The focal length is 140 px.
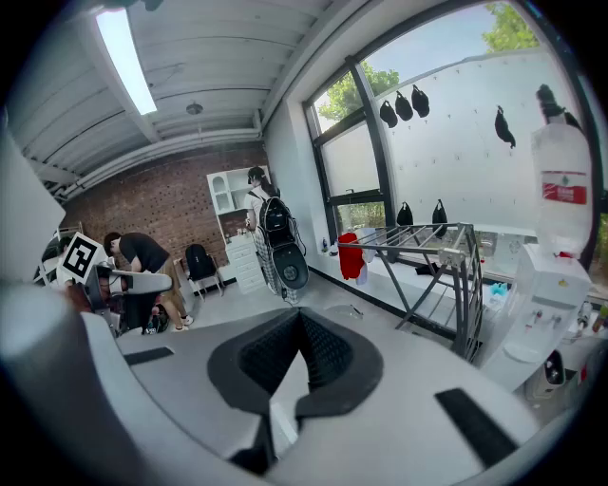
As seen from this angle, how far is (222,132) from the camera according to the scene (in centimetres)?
174.9

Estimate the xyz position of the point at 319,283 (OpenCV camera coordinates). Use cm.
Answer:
(25.8, 62.0, 194.7)

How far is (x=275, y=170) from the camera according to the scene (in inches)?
94.82

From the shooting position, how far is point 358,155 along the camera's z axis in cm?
132.3

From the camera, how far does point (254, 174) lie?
4.696 feet

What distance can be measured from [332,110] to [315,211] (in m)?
1.309

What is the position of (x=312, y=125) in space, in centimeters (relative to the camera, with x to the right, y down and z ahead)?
(15.0, -156.5, 167.1)

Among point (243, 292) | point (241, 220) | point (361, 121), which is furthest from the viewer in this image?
point (241, 220)

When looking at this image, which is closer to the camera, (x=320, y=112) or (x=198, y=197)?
(x=320, y=112)

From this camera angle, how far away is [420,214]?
102.3 centimetres

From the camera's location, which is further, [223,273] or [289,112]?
[223,273]

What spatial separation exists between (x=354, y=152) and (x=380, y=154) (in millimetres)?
355

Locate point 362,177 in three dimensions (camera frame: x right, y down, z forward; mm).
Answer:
(649, -660, 1383)

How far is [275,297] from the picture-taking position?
182.9 cm

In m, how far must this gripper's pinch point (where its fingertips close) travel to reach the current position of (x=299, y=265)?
1.358

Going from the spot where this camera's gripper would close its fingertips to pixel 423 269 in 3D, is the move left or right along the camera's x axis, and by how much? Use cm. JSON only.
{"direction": "right", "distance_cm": 106.4}

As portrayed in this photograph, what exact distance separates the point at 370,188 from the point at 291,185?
1194mm

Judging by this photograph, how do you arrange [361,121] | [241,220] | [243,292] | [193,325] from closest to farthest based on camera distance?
1. [361,121]
2. [193,325]
3. [243,292]
4. [241,220]

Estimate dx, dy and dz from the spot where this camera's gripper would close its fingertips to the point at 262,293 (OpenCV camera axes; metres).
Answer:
(-0.552, 0.741, 1.861)

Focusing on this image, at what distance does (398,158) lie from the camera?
1021mm

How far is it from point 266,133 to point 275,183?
0.984 m

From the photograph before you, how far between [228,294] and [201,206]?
153.3cm

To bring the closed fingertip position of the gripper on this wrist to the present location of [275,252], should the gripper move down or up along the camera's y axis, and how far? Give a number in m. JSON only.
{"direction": "down", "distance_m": 0.085}

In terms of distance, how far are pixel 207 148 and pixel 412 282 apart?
335.0cm

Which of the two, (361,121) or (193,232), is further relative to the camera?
(193,232)

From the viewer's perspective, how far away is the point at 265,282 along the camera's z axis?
2.152m

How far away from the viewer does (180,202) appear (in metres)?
1.925
